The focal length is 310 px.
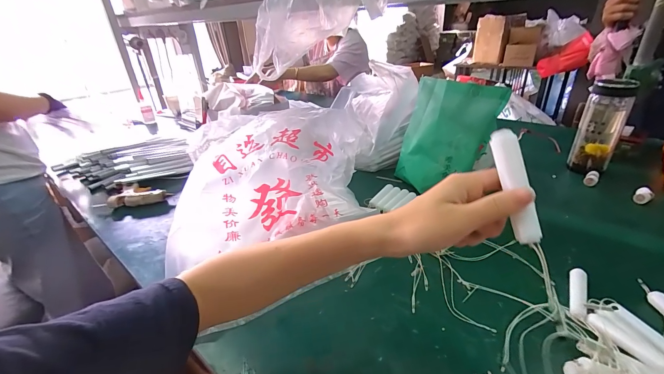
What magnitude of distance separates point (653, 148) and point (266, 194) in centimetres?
101.5

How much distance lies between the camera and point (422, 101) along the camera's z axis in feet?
2.32

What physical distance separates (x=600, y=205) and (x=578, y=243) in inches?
7.27

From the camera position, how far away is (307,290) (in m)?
0.46

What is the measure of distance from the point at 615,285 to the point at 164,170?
985 mm

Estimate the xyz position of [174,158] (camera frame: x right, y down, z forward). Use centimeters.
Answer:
(-44.7, -8.2, 87.0)

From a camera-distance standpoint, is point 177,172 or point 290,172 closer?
point 290,172

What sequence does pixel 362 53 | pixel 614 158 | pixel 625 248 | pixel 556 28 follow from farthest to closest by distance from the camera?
pixel 556 28, pixel 362 53, pixel 614 158, pixel 625 248

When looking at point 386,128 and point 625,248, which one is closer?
point 625,248

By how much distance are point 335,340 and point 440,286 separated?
180mm

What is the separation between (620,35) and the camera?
2.366 feet

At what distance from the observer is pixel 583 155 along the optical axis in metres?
0.73

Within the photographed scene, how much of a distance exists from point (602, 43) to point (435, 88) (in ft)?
1.61

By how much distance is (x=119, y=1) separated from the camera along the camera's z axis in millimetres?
1879

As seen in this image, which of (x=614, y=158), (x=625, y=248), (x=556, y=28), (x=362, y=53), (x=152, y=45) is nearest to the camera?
(x=625, y=248)

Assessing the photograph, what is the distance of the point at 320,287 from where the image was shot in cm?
47.3

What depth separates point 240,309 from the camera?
309mm

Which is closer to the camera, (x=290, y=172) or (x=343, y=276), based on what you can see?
(x=343, y=276)

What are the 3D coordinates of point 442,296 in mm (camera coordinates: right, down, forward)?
(162, 160, 448)

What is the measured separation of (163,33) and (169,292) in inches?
56.85

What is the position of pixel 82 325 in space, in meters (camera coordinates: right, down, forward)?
(-0.179, 0.100, 0.220)

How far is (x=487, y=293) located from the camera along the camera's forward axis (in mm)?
443

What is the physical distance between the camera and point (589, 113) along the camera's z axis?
0.69 meters
